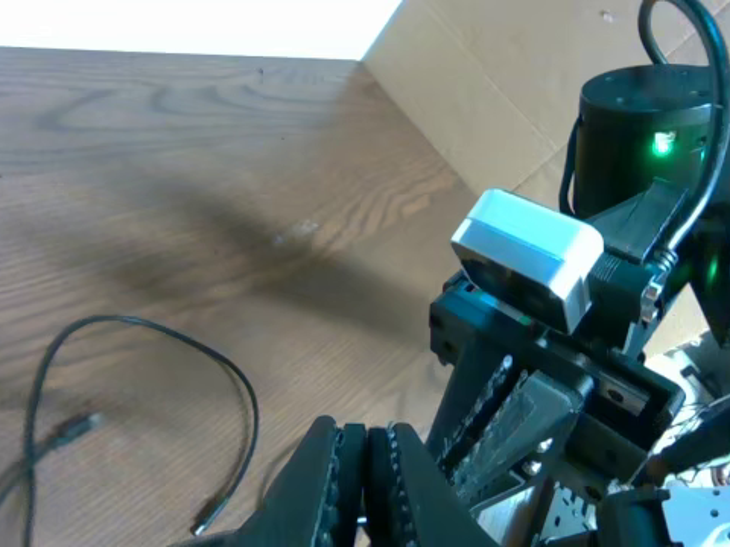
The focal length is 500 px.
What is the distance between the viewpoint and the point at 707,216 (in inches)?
8.64

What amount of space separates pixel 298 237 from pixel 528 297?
0.464 metres

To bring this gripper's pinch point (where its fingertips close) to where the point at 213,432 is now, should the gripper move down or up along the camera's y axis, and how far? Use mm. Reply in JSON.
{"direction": "down", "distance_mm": 96}

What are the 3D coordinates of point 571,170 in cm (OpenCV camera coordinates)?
(9.4, -4.7, 22.4)

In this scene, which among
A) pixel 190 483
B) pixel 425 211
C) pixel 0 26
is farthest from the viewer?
pixel 425 211

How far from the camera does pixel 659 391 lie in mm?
174

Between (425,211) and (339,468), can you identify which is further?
(425,211)

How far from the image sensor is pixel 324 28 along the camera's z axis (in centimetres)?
87.2

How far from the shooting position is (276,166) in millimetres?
660

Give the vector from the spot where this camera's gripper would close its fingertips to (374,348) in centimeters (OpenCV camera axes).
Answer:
(1.2, 5.3, 47.4)

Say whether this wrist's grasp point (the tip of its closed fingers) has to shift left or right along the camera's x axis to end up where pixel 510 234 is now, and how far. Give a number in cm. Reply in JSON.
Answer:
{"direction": "right", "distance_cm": 4.4}

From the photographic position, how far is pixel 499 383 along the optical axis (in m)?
0.186

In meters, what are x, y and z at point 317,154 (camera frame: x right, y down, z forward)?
(-0.072, -0.179, 0.741)

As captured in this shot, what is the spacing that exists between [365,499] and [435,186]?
87.0 centimetres

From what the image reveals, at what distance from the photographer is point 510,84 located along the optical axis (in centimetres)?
89.7

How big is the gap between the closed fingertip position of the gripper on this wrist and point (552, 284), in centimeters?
7.8

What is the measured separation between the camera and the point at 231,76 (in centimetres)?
72.3

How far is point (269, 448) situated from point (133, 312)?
165 mm

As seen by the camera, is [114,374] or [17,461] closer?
[17,461]

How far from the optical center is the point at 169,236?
489 mm

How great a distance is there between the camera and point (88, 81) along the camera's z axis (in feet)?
1.785

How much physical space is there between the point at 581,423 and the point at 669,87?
0.140 meters

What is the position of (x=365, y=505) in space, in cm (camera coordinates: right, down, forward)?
(0.0, 3.9, 8.2)

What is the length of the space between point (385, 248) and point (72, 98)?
0.413m

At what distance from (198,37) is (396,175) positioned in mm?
367

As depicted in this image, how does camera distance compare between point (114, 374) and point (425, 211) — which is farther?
point (425, 211)

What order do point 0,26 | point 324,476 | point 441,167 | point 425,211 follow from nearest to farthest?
point 324,476 → point 0,26 → point 425,211 → point 441,167
